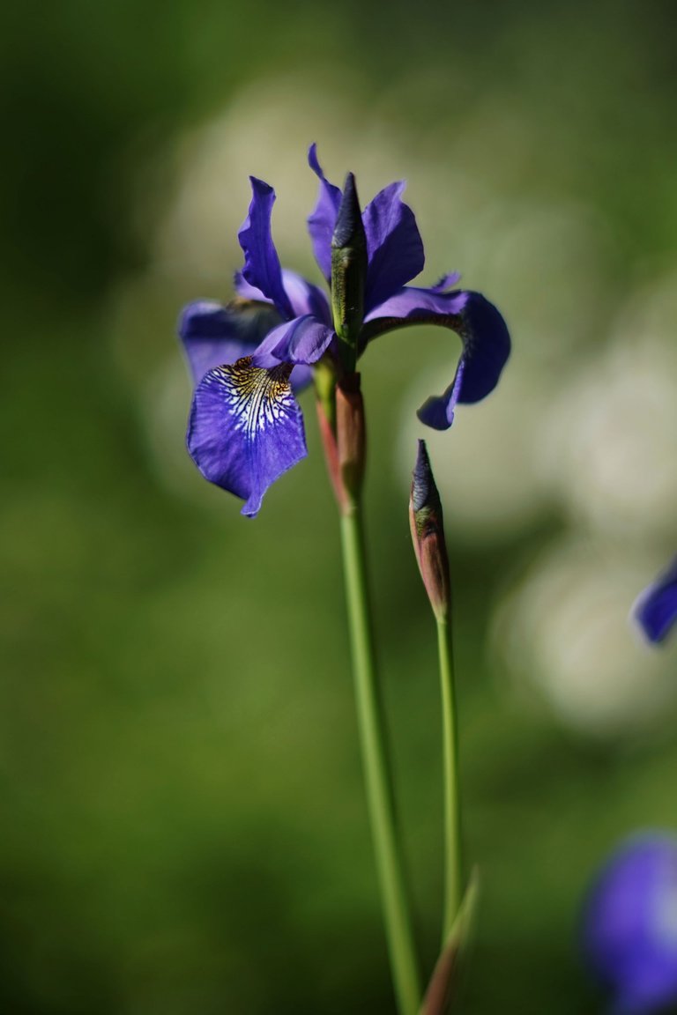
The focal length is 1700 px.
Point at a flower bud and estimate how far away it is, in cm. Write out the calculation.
Position in the image: (348, 272)
Opposite edges: (348, 369), (350, 173)
Apparent size = sqrt((350 - 348)^2 + (369 - 173)^2) = 196 px
Actual size ≈ 4.8 cm
Depth = focal length * actual size / apparent size = 1700 * 4.8 / 196 = 41.6 cm
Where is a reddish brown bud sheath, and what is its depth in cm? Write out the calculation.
Position in the image: (429, 534)
Opposite edges: (420, 440), (440, 619)
Apparent size = sqrt((440 - 420)^2 + (619 - 440)^2) = 180 px
Actual size ≈ 4.4 cm
Depth = focal length * actual size / apparent size = 1700 * 4.4 / 180 = 41.6 cm
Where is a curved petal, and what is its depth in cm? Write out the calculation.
Position in the image: (245, 429)
Opposite edges: (247, 356), (249, 514)
Apparent size = sqrt((249 - 247)^2 + (514 - 356)^2) = 158 px
Actual size ≈ 3.9 cm
Depth = focal length * actual size / apparent size = 1700 * 3.9 / 158 = 42.0 cm
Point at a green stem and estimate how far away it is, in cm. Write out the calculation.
Position in the image: (450, 779)
Opposite edges: (443, 617), (443, 943)
Apparent size = 943 - 617 = 326 px
Actual size ≈ 7.9 cm
Depth = focal length * actual size / apparent size = 1700 * 7.9 / 326 = 41.2 cm
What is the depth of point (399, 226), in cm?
44.3
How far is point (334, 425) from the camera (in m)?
0.445
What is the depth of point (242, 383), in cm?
43.5
